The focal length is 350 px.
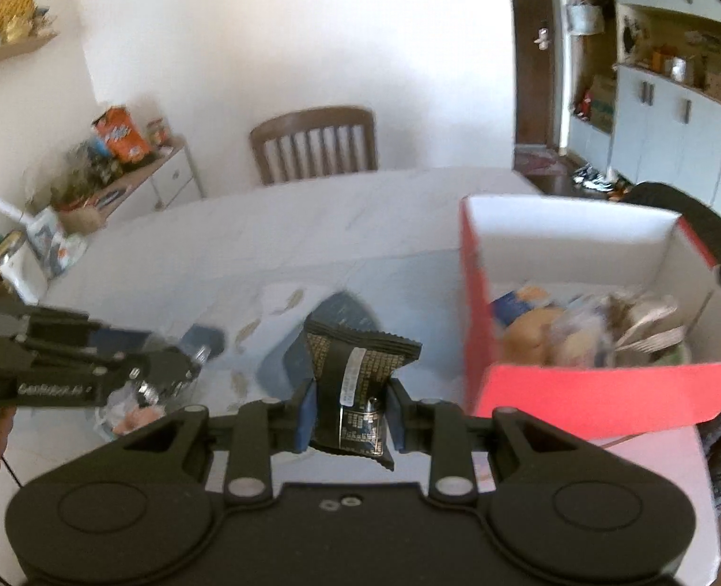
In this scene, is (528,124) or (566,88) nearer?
(566,88)

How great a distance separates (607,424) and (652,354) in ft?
0.276

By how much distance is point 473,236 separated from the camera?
0.283 m

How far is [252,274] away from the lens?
0.472 meters

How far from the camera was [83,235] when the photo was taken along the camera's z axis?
0.741 metres

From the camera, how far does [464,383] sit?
0.302 m

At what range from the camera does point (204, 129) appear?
1171 mm

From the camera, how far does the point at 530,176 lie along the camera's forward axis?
2.318 meters

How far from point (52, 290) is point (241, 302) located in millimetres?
546

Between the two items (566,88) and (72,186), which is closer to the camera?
(72,186)

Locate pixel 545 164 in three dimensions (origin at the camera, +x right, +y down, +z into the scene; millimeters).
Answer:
(1519, -1065, 2466)

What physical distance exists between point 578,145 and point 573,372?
121.04 inches

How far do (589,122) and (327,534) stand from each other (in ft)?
10.079

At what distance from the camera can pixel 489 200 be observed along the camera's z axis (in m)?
0.330

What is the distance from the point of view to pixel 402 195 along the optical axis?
1.918 feet

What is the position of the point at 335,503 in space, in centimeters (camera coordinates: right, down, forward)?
(-0.4, 3.5, 5.1)

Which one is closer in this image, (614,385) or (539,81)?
(614,385)

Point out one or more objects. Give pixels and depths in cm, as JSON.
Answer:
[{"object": "black snack packet", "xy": [355, 382], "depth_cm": 13.5}, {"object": "wooden chair", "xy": [314, 143], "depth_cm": 123.5}]
